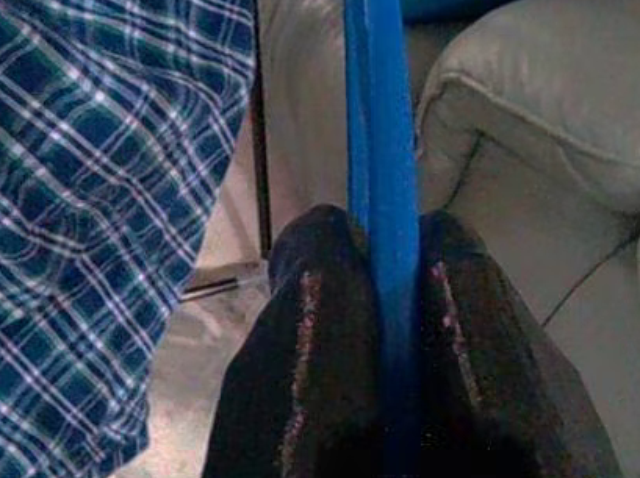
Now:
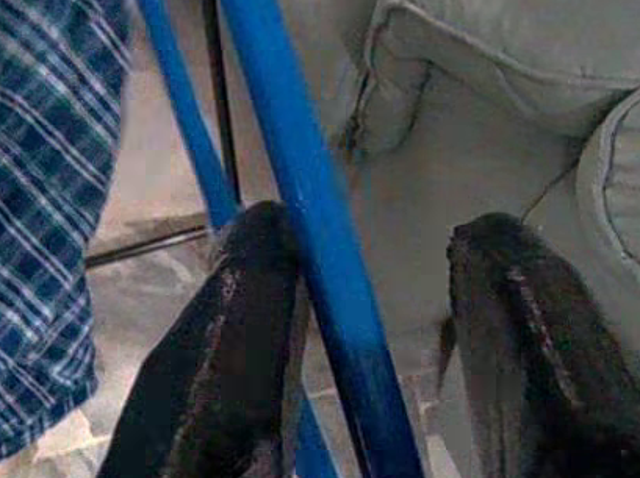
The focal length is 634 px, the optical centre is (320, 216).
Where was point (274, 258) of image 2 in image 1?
on the gripper
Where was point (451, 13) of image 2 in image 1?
[510, 89]
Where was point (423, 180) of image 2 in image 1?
hidden
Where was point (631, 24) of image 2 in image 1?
out of view
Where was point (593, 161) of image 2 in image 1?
out of view
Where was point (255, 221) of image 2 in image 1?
on the gripper
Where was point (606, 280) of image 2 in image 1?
out of view
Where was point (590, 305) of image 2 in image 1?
on the gripper
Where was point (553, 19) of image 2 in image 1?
[614, 101]
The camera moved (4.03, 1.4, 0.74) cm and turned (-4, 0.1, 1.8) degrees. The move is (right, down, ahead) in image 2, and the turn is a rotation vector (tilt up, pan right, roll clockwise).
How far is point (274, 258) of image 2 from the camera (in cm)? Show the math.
Same point in image 1: it moves with the camera, so can't triangulate
Depth by eye: about 8.9 cm
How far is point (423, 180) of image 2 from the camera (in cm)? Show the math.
Same point in image 1: hidden, so can't triangulate
Depth by eye: about 54.0 cm
